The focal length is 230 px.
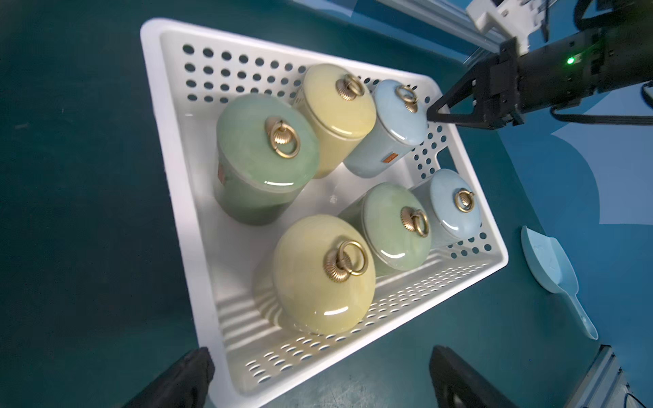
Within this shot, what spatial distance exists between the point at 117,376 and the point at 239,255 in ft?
0.364

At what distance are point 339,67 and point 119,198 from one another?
223 mm

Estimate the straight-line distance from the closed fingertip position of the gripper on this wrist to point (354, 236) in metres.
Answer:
0.086

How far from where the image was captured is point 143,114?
0.711ft

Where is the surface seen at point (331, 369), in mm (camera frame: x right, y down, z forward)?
(9, 138, 225)

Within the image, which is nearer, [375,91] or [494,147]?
[375,91]

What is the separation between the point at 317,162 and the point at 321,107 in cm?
5.2

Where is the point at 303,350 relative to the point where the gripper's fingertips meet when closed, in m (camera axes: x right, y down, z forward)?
(-0.015, 0.041, 0.076)

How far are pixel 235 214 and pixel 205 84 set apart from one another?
4.84 inches

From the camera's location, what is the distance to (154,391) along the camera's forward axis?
0.232ft

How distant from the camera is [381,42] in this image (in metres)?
0.450

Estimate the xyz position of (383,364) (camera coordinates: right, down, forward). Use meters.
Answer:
(0.067, 0.149, 0.251)

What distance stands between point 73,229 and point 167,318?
93 millimetres

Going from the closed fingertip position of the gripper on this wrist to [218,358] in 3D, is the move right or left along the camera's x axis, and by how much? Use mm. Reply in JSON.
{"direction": "left", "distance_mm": 55}

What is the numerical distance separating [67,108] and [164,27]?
111mm

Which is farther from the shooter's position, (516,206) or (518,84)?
(516,206)

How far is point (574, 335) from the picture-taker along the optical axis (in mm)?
448

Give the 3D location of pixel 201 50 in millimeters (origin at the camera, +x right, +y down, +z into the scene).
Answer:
(-101, -131, 190)

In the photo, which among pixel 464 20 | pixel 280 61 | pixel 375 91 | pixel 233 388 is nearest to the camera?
pixel 233 388

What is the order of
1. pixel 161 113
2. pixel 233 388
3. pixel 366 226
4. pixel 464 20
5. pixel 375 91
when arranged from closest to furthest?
pixel 233 388, pixel 161 113, pixel 366 226, pixel 375 91, pixel 464 20

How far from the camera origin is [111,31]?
22.7cm

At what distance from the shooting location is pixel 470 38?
1.626 feet

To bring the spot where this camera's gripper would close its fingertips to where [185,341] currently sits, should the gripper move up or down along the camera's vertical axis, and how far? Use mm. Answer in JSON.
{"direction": "down", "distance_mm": 40}

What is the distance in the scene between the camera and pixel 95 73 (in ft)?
0.686

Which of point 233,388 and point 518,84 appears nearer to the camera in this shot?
point 233,388

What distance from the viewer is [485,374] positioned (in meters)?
0.315

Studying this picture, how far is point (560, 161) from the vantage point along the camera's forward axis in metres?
0.507
